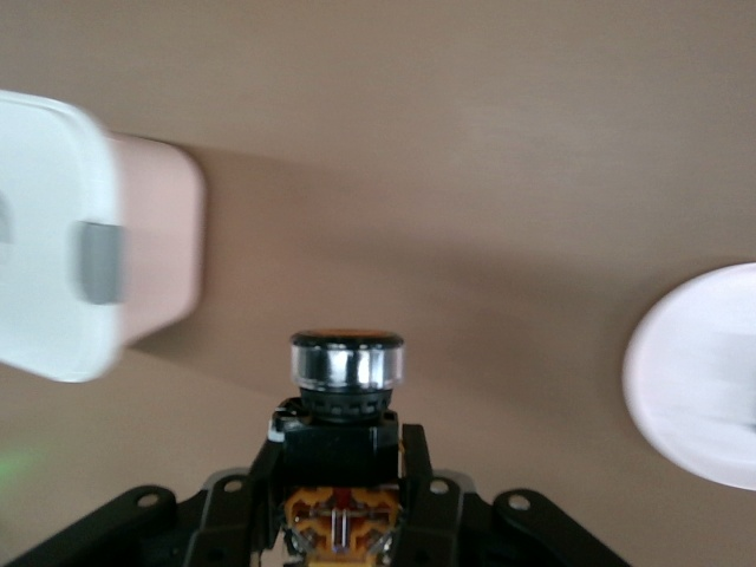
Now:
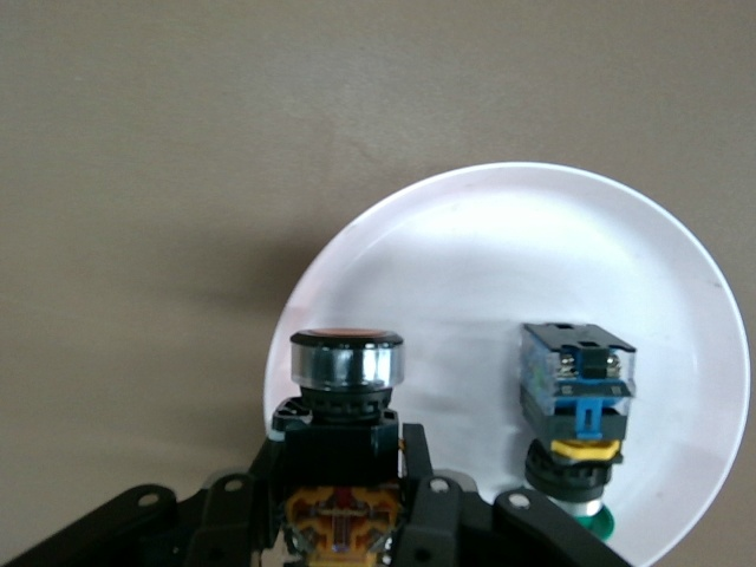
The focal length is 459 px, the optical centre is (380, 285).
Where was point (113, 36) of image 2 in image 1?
[570, 191]
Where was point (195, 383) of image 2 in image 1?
[587, 350]
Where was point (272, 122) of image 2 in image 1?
[644, 229]
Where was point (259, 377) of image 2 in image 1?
[621, 349]
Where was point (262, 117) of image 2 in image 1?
[639, 227]
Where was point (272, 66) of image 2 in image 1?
[647, 204]
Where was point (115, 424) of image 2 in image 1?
[542, 366]
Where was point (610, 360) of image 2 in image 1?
out of view
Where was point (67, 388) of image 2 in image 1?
[522, 347]
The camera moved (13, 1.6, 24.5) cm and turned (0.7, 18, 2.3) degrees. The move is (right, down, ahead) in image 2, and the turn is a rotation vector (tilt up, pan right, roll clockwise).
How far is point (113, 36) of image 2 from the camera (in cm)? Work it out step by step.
In image 1: (570, 191)
Lens distortion: small
Corrected for the turn = (570, 191) rotated by (-0.7, -18, -2.3) degrees = (412, 199)
Parallax in x = 412 - 113 = 299 px
Pixels from centre = 412 - 380 = 32 px
Depth = (focal length * move right - pixels from centre * move ahead) / parallax = (459 * 13 - 32 * 24.5) / 299 = (5967 - 784) / 299 = 5183 / 299 = 17.3 cm
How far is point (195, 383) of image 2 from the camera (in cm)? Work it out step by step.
In image 1: (587, 350)
Lens distortion: small
Corrected for the turn = (587, 350) rotated by (-0.7, -18, -2.3) degrees = (433, 345)
Parallax in x = 433 - 195 = 238 px
Pixels from centre = 433 - 380 = 53 px
Depth = (focal length * move right - pixels from centre * move ahead) / parallax = (459 * 13 - 53 * 24.5) / 238 = (5967 - 1298.5) / 238 = 4668.5 / 238 = 19.6 cm
